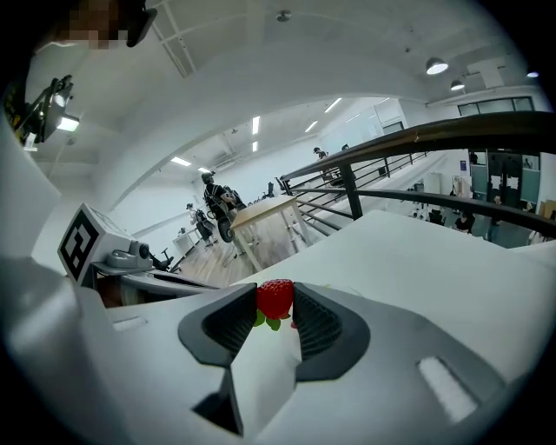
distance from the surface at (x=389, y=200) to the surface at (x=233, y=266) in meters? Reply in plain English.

I'd say 3.67 metres.

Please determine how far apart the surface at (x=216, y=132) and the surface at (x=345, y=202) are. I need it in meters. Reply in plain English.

It's about 2.70 metres.

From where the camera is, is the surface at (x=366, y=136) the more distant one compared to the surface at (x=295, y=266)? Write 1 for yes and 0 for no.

1

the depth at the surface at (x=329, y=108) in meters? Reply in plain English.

About 3.87 metres.

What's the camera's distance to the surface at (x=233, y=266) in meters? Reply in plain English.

Estimated at 2.23 metres.

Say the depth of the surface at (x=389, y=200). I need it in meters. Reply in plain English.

Somewhere near 2.50 metres.

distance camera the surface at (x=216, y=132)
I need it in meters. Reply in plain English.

1.79 metres or so.

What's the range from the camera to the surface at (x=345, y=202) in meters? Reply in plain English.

About 2.50 metres from the camera.

